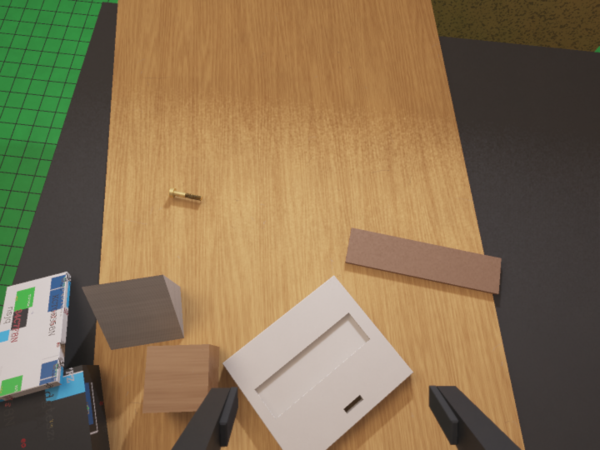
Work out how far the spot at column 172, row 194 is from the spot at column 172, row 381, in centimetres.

Around 17.3 centimetres

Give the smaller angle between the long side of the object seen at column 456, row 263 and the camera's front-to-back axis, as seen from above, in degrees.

Around 80 deg

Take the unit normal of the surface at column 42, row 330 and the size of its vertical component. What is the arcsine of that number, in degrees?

Around 69 deg

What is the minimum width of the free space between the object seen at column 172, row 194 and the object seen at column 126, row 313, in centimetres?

Around 8.3 centimetres

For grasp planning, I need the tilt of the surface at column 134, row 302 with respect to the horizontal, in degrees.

Around 50 deg

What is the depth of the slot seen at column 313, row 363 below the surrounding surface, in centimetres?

Around 0.4 centimetres

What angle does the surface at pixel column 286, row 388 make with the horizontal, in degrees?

Around 0 deg

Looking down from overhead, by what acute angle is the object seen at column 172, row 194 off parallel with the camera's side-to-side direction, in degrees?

Around 12 deg

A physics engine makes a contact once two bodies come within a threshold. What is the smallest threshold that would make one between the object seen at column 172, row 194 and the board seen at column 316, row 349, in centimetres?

Around 13.5 centimetres

